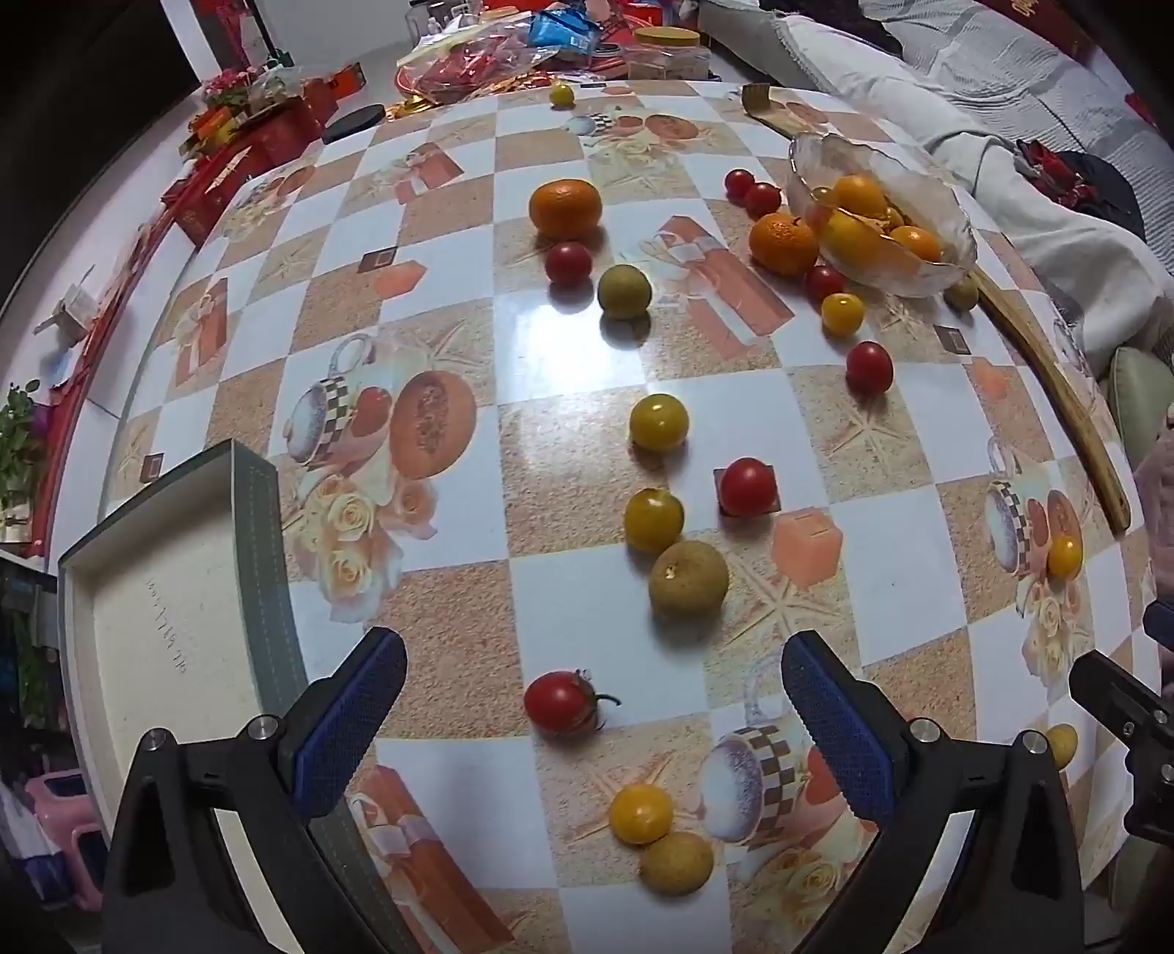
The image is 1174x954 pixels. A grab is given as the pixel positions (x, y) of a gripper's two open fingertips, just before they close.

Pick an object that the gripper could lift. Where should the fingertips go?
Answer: [[827, 344], [900, 410]]

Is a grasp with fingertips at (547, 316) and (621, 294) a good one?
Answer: No

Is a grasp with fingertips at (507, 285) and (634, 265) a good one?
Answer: Yes

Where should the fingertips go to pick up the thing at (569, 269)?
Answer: [[535, 283], [604, 264]]

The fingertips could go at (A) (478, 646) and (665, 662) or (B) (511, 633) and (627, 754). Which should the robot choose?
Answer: B

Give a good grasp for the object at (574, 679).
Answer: [[517, 655], [611, 741]]

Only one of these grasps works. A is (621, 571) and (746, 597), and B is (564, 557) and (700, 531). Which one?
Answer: A

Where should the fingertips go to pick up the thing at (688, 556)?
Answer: [[640, 534], [730, 636]]

